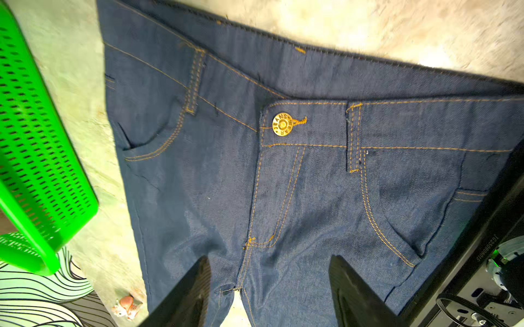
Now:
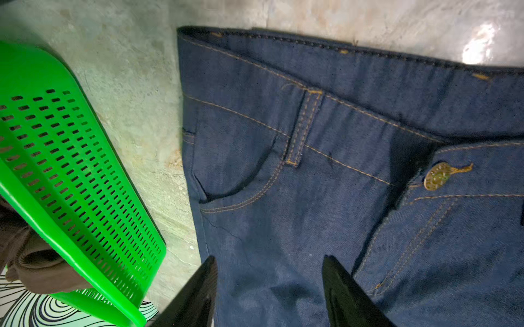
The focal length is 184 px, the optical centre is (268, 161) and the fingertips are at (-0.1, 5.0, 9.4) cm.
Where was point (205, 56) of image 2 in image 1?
[118, 11]
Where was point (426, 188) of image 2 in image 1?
[275, 132]
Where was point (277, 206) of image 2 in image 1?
[183, 152]
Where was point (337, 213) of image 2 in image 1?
[225, 158]
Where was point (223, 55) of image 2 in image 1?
[133, 13]
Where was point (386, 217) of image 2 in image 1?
[258, 161]
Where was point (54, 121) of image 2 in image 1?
out of view
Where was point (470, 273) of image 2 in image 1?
[326, 218]
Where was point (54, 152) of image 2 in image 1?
out of view
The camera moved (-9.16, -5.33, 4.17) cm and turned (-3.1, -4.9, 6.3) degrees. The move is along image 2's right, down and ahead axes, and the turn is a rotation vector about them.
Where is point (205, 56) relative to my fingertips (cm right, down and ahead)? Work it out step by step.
In image 1: (118, 11)
Lens distortion: small
With the camera's turn undone = (118, 11) rotated by (3.1, 4.9, -6.3) degrees = (122, 21)
Parallax in x = 122 - 205 = -83 px
Pixels from centre = 122 - 268 = -146 px
Depth = (focal length · move right - pixels from centre · move ahead) / parallax = (184 · (-9.16) - (-146) · 4.17) / (-83) = (-1685.44 - (-608.82)) / (-83) = -1076.62 / (-83) = 13.0 cm
Right of the camera ≈ -4.5 cm
Down from the camera ≈ -6.9 cm
From the fingertips = (right, down, depth) - fingertips = (-4.5, -6.9, 13.0) - (-0.1, 5.0, 9.4) = (-4.4, -11.9, 3.6) cm
Between the fingers? no
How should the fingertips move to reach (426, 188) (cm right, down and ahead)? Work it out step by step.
In image 1: (275, 132)
Lens distortion: small
With the camera's turn undone = (275, 132) rotated by (3.1, 4.9, -6.3) degrees = (287, 120)
Parallax in x = 287 - 426 = -139 px
Pixels from centre = 287 - 268 = 19 px
Depth = (focal length · move right - pixels from centre · move ahead) / parallax = (184 · (-9.16) - 19 · 4.17) / (-139) = (-1685.44 - 79.23) / (-139) = -1764.67 / (-139) = 12.7 cm
Right of the camera = (x - centre x) · depth / focal length = (426 - 268) · 12.7 / 184 = 10.9 cm
Down from the camera = (y - centre y) · depth / focal length = (188 - 161) · 12.7 / 184 = 1.9 cm
From the fingertips = (right, down, depth) - fingertips = (10.9, 1.9, 12.7) - (-0.1, 5.0, 9.4) = (11.0, -3.1, 3.3) cm
Between the fingers? no
